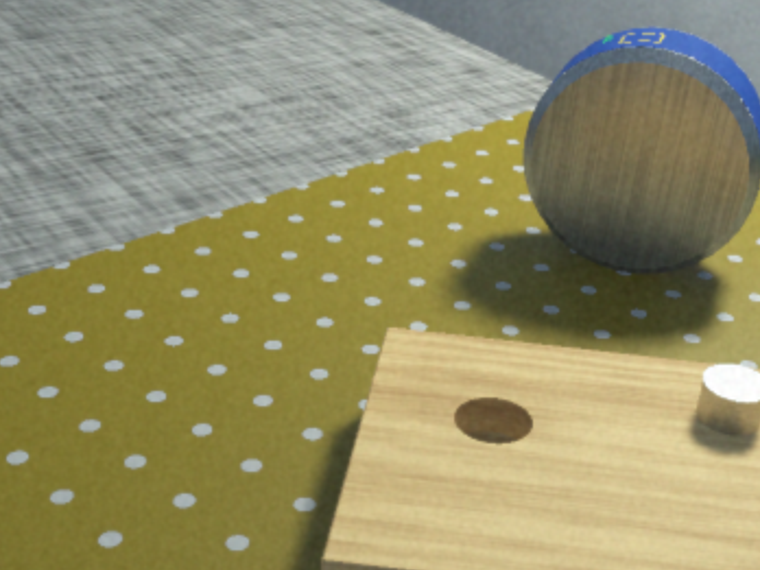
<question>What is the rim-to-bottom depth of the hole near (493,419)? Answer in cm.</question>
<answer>1 cm</answer>
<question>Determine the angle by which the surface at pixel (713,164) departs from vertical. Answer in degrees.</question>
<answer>0°</answer>
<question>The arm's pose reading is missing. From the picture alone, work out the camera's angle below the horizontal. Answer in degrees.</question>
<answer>29°</answer>
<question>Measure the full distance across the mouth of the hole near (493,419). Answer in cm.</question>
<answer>2 cm</answer>
